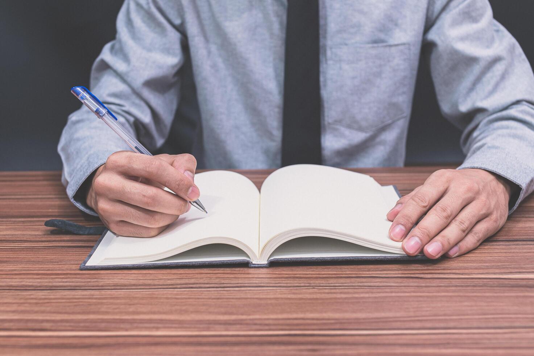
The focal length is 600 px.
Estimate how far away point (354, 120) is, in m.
0.70
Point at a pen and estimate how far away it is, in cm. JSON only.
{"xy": [116, 126], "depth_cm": 48.1}
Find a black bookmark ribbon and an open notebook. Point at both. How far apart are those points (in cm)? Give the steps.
Black bookmark ribbon: at (74, 227), depth: about 48.5 cm
Open notebook: at (267, 223), depth: about 44.6 cm
Gap in the image plane: about 15.6 cm
Depth gap = 48.5 - 44.6 = 3.9 cm
Straight-line distance = sqrt(gap in the image plane^2 + depth gap^2) = sqrt(15.6^2 + 3.9^2) = 16.1 cm
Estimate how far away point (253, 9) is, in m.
0.68
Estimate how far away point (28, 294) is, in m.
0.41
